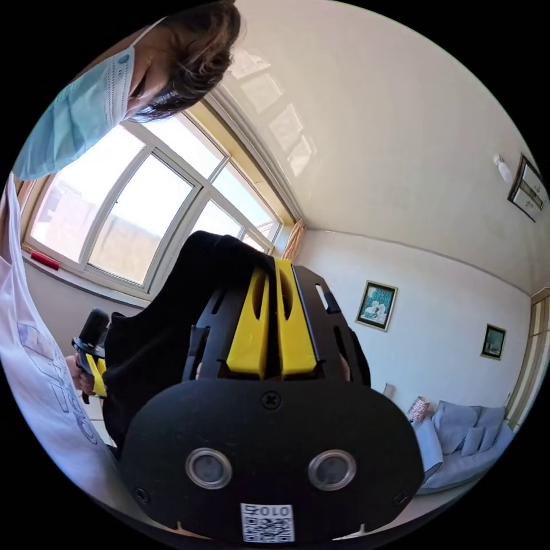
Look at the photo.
Point (415, 254) lies at roughly 2.02 meters from the camera.
Measured point to point, point (154, 236) and point (415, 254) are 3.51 meters apart.
The estimated depth of point (310, 404) from the camera is 0.04 meters.
Relative to the camera, point (154, 236) sits at a depth of 1.17 meters.
